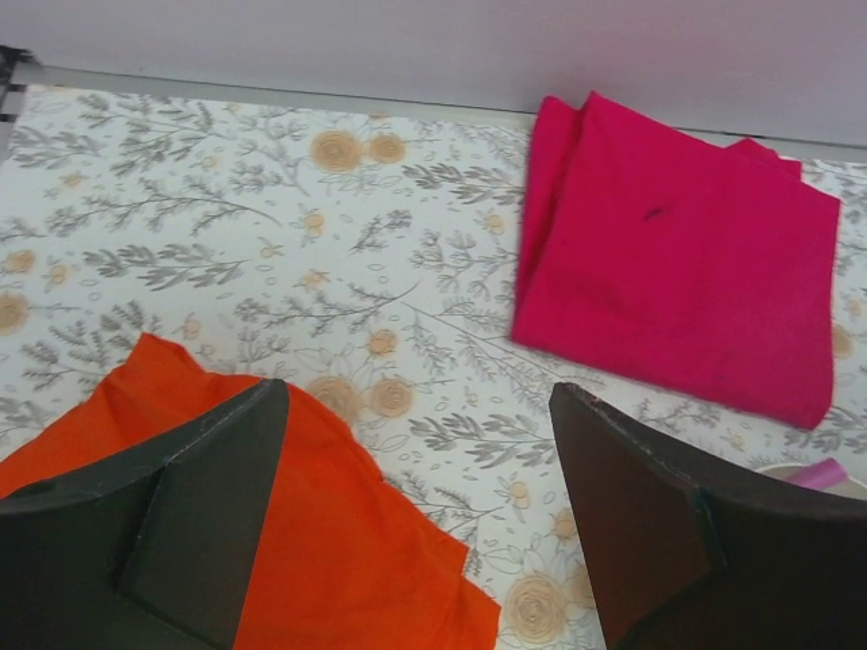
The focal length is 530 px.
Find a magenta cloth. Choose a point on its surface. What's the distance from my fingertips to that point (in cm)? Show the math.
Where the fingertips would meet: at (417, 394), depth ≈ 14.9 cm
Magenta cloth: at (675, 264), depth ≈ 40.0 cm
Forward = object depth − fingertip depth = 40.0 − 14.9 = 25.1 cm
Right of the fingertips ≈ 19.2 cm
Down from the fingertips ≈ -6.7 cm
Total distance = √(forward² + right² + down²) = √(25.1² + 19.2² + (-6.7)²) = 32.3 cm
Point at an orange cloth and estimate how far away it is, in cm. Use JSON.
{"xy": [354, 572], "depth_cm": 28.4}
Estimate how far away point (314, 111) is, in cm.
42.8
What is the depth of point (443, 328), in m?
0.380
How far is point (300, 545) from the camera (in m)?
0.281
